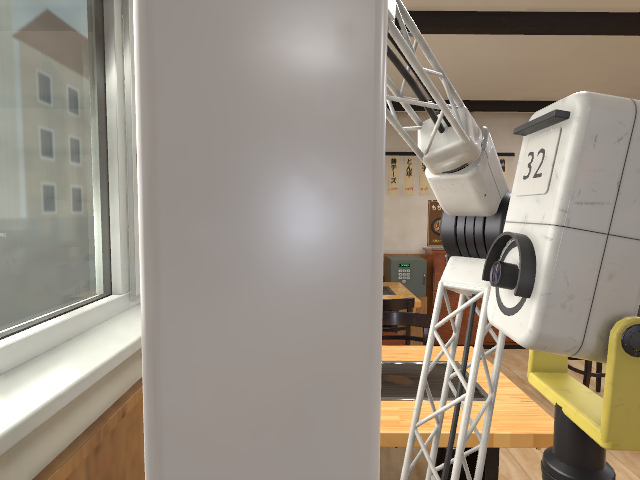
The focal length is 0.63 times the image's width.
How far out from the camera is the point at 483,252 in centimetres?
68.0

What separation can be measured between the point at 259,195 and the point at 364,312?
4.0 centimetres

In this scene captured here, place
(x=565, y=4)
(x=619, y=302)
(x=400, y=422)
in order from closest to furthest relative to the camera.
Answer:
1. (x=619, y=302)
2. (x=400, y=422)
3. (x=565, y=4)

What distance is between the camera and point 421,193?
14.701 ft

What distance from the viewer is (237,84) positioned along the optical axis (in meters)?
0.095

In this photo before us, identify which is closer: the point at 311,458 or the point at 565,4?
the point at 311,458

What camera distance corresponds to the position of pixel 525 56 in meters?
2.829

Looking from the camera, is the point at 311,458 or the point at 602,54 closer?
the point at 311,458

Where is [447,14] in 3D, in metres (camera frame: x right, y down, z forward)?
(0.687, -1.216, 2.193)

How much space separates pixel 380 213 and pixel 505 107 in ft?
14.508

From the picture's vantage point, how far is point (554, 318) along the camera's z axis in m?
0.323

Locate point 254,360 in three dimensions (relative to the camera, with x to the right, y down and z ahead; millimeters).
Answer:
(-16, 30, 101)

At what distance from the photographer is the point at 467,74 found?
320.7 cm

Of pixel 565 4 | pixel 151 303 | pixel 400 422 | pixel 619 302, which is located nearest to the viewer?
pixel 151 303

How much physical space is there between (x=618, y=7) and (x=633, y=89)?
184.7cm

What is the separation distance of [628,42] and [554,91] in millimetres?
1069

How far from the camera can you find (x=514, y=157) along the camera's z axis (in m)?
4.464

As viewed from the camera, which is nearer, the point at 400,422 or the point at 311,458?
the point at 311,458

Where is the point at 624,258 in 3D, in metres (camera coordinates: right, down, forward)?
(0.237, 0.014, 0.317)

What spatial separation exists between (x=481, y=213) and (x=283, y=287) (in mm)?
615

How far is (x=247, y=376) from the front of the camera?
0.331ft

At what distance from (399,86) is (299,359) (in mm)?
3749

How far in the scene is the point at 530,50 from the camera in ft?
8.934
